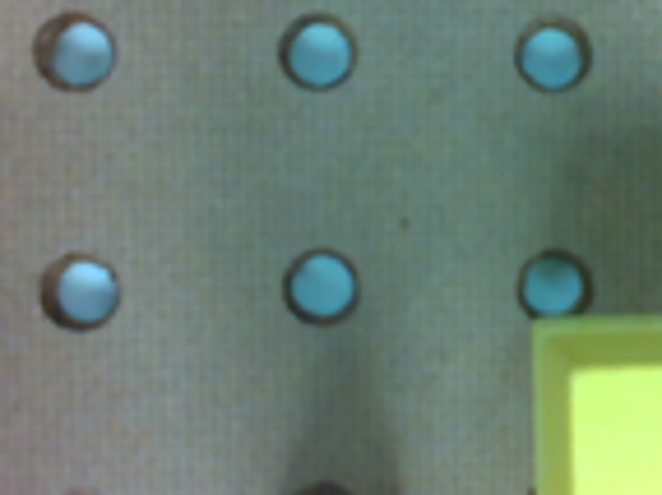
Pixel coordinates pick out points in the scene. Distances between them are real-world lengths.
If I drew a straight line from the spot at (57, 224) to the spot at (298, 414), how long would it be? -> ~33 mm.
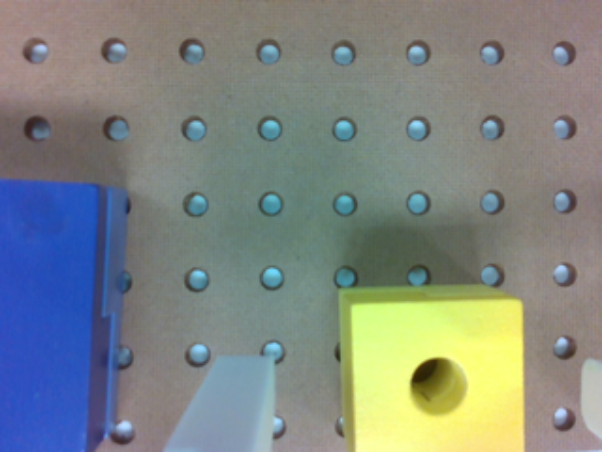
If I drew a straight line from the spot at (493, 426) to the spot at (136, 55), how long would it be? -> ~162 mm.
